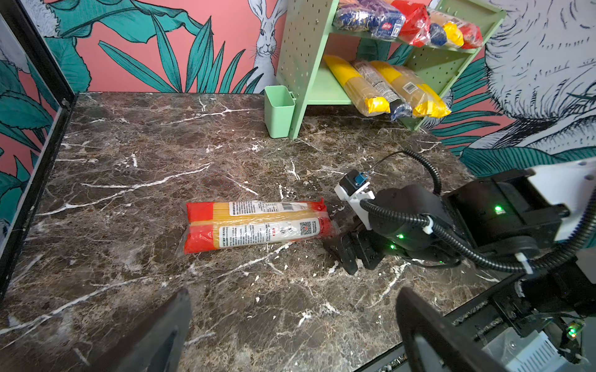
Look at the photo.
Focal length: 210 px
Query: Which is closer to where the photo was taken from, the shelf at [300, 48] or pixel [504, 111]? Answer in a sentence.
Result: The shelf at [300, 48] is nearer.
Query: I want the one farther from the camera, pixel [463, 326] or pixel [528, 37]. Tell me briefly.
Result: pixel [528, 37]
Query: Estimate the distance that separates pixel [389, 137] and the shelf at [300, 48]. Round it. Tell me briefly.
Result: Roughly 43 cm in a straight line.
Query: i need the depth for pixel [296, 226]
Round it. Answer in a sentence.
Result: Its depth is about 40 cm.
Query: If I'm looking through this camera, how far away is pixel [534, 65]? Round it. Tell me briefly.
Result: 60 cm.
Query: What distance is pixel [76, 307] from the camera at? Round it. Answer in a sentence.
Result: Its depth is about 29 cm.
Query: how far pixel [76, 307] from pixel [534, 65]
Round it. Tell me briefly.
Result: Just about 115 cm.
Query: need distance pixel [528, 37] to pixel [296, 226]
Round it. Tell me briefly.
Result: Around 85 cm, point to point.
